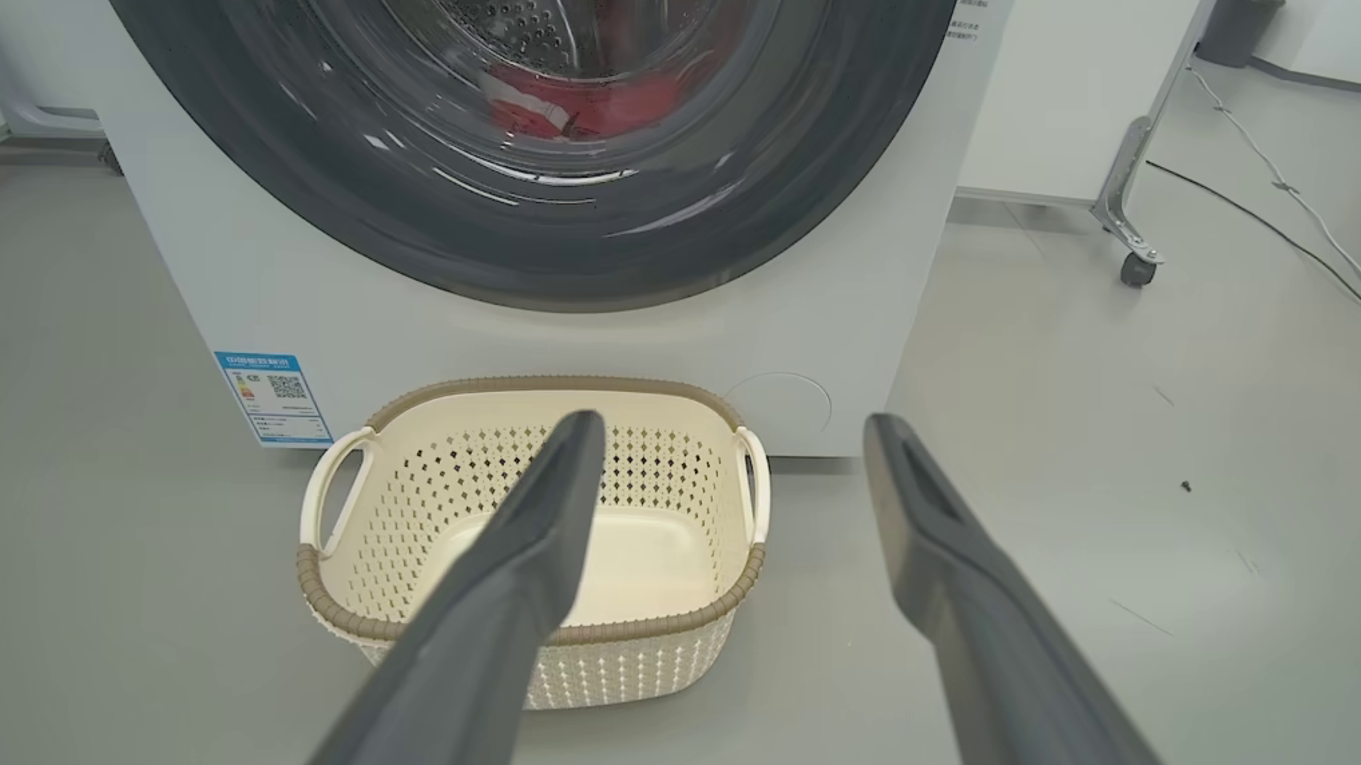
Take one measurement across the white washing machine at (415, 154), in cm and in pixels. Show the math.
True size: about 57.4 cm
Endpoints: (118, 154), (961, 154)
Apparent size = 961 - 118 = 843 px
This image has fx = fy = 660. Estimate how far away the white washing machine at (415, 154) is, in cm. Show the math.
Depth = focal length * true size / apparent size = 660 * 57.4 / 843 = 44.9 cm
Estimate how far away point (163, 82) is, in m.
0.368
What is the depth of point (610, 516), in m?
0.608
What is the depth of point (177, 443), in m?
0.627
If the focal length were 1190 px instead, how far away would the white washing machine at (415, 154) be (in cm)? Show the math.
Depth = focal length * true size / apparent size = 1190 * 57.4 / 843 = 81.0 cm
